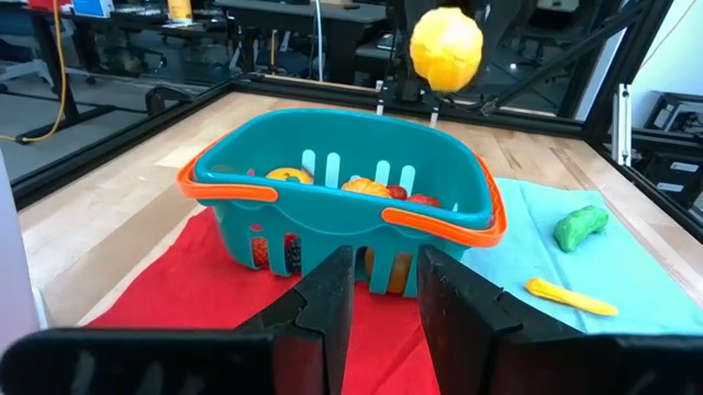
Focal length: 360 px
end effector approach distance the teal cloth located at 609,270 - 20.8 centimetres.
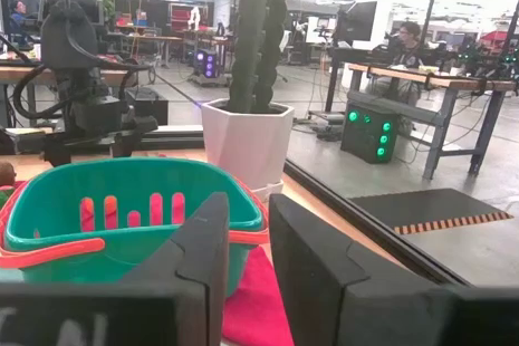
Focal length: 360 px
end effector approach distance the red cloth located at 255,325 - 15.1 centimetres.
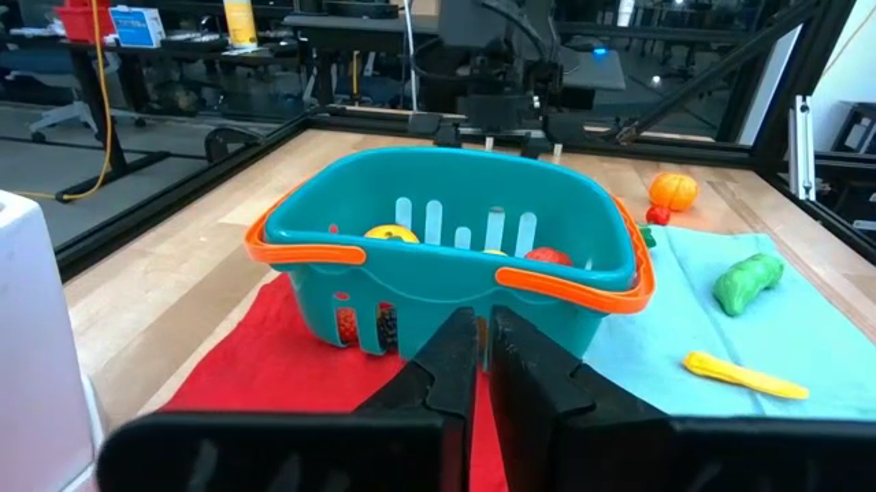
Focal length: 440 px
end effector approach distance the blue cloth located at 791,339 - 19.5 centimetres.
